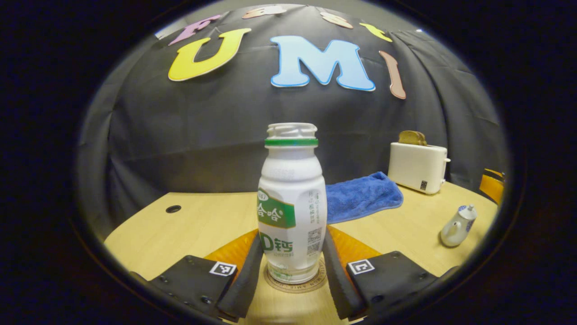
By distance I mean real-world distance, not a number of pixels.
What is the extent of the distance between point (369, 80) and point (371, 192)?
1.616ft

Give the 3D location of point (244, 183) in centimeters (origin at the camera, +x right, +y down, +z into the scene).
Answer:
(-14.3, 6.8, 45.7)

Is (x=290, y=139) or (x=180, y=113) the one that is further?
(x=180, y=113)

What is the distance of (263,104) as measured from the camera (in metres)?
0.41

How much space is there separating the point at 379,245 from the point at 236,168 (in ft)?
1.45

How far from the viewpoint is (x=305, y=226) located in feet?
0.30

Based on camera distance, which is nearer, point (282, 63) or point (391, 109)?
point (282, 63)

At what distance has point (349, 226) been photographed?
239 mm

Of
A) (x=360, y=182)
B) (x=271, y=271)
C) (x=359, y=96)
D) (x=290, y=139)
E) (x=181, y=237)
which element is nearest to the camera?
(x=290, y=139)

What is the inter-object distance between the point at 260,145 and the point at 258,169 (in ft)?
0.28

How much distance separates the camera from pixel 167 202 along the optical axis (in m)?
0.35

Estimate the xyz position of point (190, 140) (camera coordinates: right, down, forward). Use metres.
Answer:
(-0.329, -0.094, 0.398)

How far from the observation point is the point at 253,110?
0.41 metres

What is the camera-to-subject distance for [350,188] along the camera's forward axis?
13.06 inches

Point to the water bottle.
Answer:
(291,203)

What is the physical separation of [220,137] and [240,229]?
315mm

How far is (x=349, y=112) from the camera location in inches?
17.45

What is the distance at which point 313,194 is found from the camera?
3.59 inches
